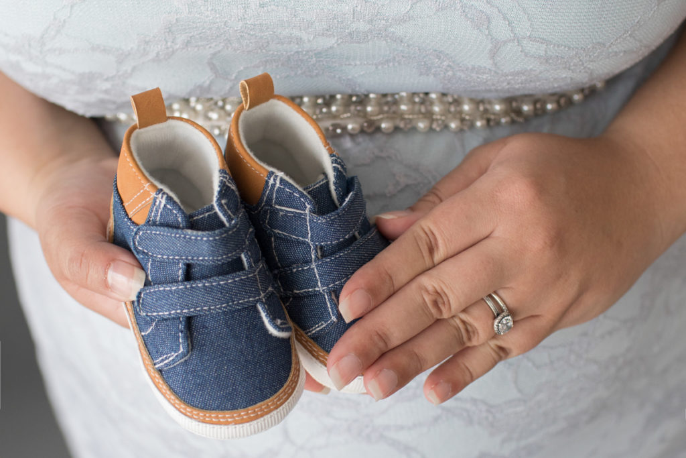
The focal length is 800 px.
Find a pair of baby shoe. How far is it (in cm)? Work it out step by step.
Position in the image: (236, 257)
Endpoints: (241, 82), (241, 436)
Apparent size = 436 - 82 = 354 px
Physical size ~ 15.5 cm
Distance from the camera = focal length * physical size / apparent size = 800 * 15.5 / 354 = 35.0 cm
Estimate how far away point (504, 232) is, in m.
0.355
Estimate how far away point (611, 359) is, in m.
0.441
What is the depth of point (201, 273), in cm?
34.4
